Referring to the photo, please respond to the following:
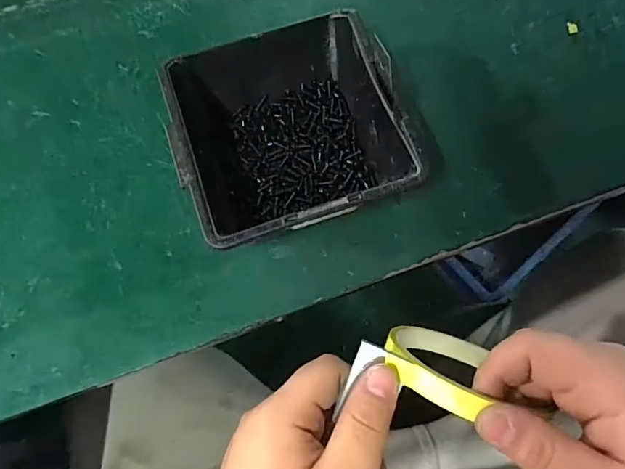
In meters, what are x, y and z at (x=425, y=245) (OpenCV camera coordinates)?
(0.071, 0.007, 0.286)

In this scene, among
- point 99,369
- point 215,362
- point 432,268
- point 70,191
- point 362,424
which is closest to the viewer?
point 362,424

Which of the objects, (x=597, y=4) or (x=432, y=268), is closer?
(x=597, y=4)

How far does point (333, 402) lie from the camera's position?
0.224 m

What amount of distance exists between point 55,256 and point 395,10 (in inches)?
11.42

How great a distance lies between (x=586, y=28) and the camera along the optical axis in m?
0.331

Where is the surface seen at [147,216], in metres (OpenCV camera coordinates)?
(-0.105, -0.011, 0.292)

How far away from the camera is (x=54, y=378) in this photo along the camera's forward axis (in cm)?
26.7

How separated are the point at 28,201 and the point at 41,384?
11.5 centimetres

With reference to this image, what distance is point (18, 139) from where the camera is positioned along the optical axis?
0.308 meters

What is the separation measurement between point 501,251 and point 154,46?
0.724m

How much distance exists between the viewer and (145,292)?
28.0cm

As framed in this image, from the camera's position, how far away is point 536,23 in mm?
333

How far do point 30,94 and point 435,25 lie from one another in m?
0.292

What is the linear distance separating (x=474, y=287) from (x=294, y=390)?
0.747m

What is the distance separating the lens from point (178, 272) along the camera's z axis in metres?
0.283

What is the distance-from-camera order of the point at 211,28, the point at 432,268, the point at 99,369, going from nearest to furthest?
1. the point at 99,369
2. the point at 211,28
3. the point at 432,268

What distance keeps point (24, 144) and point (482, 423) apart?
12.57 inches

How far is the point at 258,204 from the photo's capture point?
0.282 metres

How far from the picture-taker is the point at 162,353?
0.269 m

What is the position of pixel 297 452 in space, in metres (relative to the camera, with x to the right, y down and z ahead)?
(-0.006, 0.094, 0.200)

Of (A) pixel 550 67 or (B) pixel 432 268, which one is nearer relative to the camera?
(A) pixel 550 67

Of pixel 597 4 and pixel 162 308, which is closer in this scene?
pixel 162 308
